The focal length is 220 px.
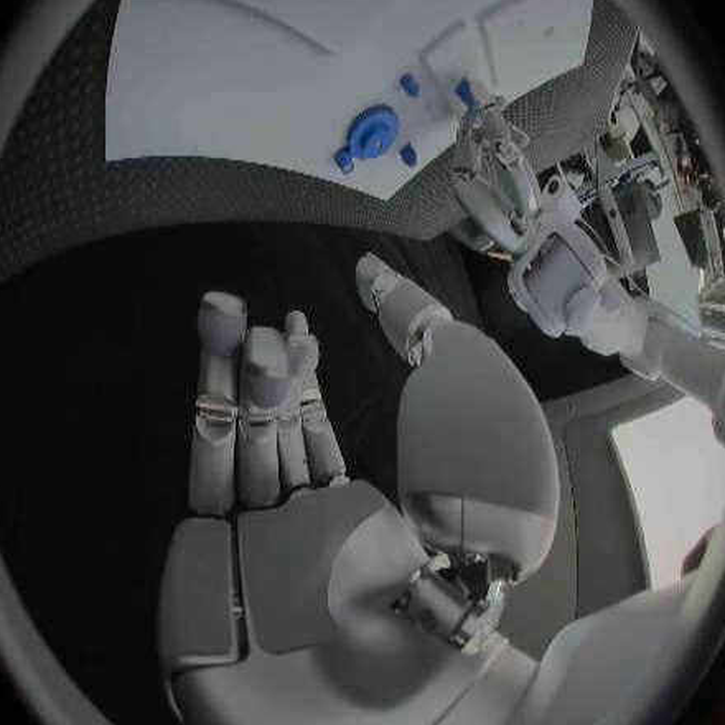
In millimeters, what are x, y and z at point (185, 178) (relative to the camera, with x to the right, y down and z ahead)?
(-163, -137, 136)

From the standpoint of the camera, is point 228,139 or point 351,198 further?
point 351,198

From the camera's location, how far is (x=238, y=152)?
0.488 feet

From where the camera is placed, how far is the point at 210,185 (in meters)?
0.162

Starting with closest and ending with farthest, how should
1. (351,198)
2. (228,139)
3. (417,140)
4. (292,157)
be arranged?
(228,139) → (292,157) → (417,140) → (351,198)

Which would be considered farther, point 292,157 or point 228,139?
point 292,157

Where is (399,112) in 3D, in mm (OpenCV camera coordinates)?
(45, -223, 186)

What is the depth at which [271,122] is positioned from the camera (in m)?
0.139

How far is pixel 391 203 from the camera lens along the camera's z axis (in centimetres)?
39.7

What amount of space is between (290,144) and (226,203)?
3.65 inches

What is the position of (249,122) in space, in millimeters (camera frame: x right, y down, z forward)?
(-93, -162, 128)

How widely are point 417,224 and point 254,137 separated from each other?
522 mm

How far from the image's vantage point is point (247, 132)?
136mm

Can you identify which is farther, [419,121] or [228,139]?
[419,121]

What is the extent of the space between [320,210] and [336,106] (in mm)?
169

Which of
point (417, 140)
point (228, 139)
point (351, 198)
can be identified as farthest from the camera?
point (351, 198)

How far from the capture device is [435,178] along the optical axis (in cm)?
36.3

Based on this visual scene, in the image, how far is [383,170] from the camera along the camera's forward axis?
0.283 m

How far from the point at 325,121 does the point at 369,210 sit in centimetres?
23.7

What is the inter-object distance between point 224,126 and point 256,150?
0.043 m

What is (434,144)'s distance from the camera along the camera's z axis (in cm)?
25.8

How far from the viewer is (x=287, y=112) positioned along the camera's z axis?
0.454ft

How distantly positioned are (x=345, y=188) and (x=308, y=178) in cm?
7.4
